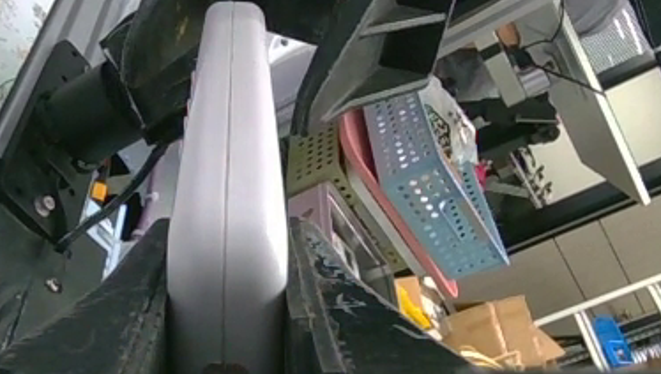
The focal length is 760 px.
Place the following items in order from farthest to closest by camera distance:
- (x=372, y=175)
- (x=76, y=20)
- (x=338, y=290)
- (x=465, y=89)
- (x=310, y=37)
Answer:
(x=465, y=89) > (x=372, y=175) > (x=76, y=20) > (x=310, y=37) > (x=338, y=290)

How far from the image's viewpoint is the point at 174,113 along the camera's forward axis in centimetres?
48.6

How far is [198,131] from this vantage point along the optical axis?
0.419 ft

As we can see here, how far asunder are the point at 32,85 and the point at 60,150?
0.07 m

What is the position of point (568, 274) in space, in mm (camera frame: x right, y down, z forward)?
(1368, 501, 4632)

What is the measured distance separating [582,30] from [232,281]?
40.17 inches

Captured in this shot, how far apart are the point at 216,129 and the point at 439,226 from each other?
2.870 feet

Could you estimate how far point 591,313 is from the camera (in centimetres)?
444.6

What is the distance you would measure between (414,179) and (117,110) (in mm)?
501

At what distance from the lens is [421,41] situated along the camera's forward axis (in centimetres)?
25.5

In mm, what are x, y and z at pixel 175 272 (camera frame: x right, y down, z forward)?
(-21, 11, 100)

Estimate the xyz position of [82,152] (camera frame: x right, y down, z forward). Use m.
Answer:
(-0.179, -0.025, 0.530)

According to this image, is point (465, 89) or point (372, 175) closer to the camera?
point (372, 175)

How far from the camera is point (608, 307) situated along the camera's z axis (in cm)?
442.7

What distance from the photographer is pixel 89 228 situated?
54.0 cm

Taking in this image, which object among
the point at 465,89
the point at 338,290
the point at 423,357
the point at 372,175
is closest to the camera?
the point at 423,357

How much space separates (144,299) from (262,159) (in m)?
0.03

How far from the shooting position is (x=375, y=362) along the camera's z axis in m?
0.08

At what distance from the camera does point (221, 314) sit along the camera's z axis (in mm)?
100

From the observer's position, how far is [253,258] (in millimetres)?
101

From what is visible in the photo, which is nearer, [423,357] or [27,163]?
[423,357]

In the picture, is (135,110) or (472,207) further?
(472,207)

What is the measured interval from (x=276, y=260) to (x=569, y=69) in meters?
1.00
